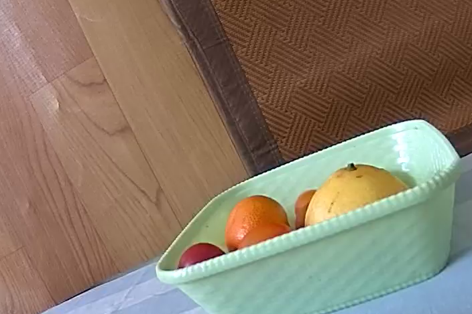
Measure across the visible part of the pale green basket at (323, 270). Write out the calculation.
Actual size ≈ 14.7 cm
Edge pixels: (175, 287), (454, 185)
Apparent size = sqrt((454 - 175)^2 + (287 - 185)^2) = 297 px
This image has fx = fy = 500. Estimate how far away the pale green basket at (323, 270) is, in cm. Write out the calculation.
Depth = focal length * actual size / apparent size = 500 * 14.7 / 297 = 24.7 cm
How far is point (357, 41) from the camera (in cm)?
45.5
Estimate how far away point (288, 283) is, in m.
0.245
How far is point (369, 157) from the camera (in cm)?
37.0
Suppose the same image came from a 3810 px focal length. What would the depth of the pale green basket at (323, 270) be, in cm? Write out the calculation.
Depth = focal length * actual size / apparent size = 3810 * 14.7 / 297 = 188.6 cm
